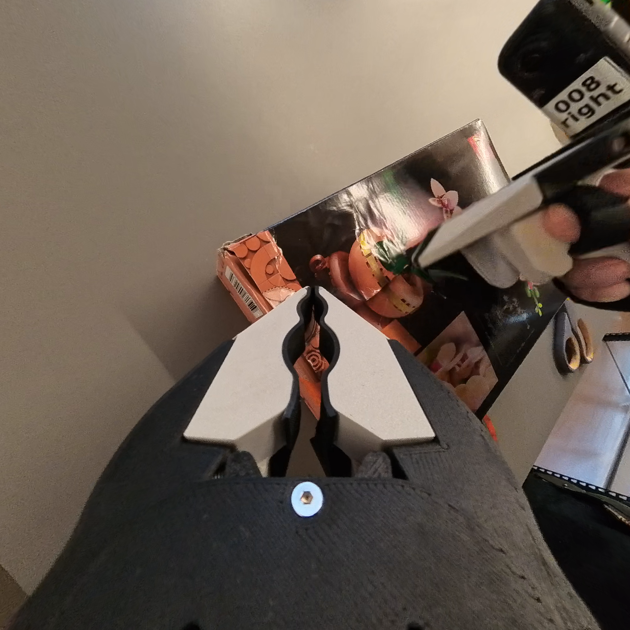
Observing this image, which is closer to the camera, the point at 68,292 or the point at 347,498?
the point at 347,498

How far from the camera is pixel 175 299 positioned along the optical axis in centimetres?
17.7

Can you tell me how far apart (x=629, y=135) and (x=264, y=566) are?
21.7cm

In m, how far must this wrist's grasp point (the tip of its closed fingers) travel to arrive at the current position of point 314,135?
0.174

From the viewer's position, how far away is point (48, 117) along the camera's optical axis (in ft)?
0.529

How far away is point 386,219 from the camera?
176 millimetres

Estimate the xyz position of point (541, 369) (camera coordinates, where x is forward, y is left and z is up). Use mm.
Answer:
(340, -291, -70)

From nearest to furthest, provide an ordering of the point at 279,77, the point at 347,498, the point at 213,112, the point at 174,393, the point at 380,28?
1. the point at 347,498
2. the point at 174,393
3. the point at 213,112
4. the point at 279,77
5. the point at 380,28

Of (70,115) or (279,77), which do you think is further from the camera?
(279,77)

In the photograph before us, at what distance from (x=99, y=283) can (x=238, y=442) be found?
15.8 cm

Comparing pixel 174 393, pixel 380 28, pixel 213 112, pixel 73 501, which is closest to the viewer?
pixel 174 393

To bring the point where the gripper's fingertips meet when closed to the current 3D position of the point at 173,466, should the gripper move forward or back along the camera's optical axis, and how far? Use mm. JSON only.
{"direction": "back", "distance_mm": 93}

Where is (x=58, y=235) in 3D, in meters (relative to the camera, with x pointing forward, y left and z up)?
(0.156, 0.151, 0.047)

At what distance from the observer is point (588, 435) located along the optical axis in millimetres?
1588

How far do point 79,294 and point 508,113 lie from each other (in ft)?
1.841

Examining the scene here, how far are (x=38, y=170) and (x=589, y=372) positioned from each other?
2505 millimetres

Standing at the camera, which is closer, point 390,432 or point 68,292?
point 390,432

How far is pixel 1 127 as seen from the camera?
0.497 ft

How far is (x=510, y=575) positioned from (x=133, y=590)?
58 mm

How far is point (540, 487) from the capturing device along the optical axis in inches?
12.07

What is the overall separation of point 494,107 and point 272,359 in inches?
19.70

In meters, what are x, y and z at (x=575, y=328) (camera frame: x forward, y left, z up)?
(0.365, -0.359, -0.018)

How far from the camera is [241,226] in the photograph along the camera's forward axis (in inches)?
7.98

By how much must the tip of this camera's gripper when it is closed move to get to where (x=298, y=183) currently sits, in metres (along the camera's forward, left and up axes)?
(0.076, 0.014, 0.099)

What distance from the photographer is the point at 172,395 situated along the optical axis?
76 mm

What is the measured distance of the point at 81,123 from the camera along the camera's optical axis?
0.551 feet

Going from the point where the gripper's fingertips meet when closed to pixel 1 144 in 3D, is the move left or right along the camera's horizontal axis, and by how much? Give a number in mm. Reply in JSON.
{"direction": "left", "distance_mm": 178}
